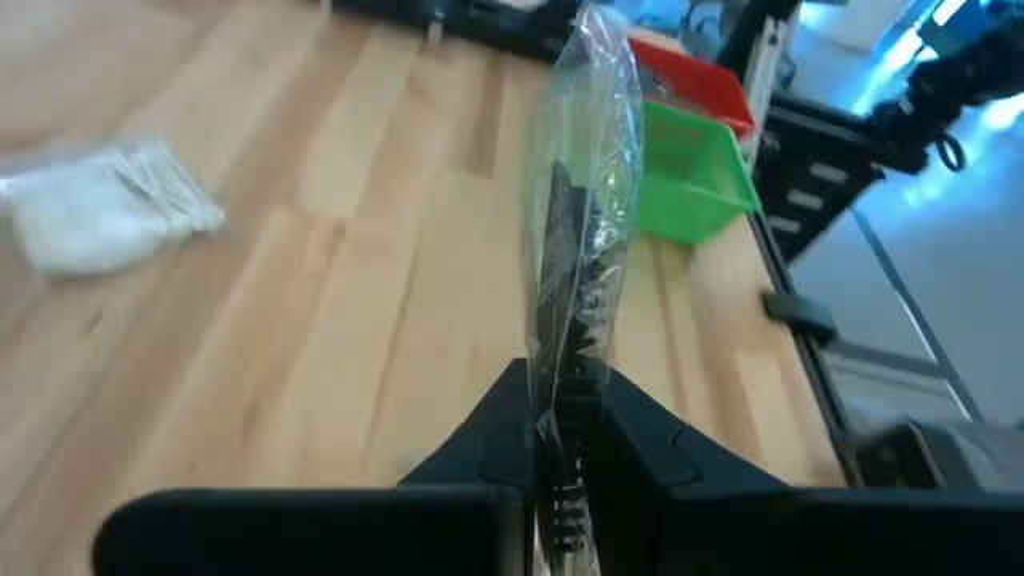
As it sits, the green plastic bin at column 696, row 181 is 5.7 centimetres tall.
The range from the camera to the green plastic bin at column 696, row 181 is 44.5 centimetres.
